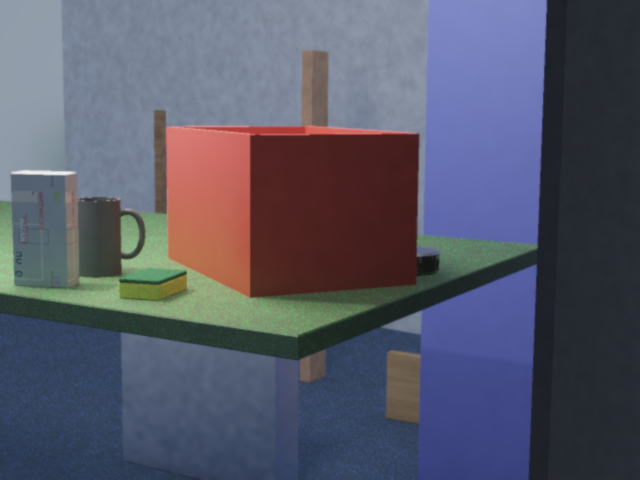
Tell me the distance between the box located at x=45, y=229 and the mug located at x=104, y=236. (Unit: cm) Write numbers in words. Eleven centimetres
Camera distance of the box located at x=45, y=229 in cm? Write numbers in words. One hundred forty-four centimetres
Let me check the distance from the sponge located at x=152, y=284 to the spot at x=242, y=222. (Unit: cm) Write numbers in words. Fifteen centimetres
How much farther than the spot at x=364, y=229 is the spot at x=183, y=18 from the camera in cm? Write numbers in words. Four hundred thirty centimetres
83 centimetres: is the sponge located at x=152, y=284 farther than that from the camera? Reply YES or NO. YES
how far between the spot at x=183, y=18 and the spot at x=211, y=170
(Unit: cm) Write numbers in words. Four hundred forty-four centimetres
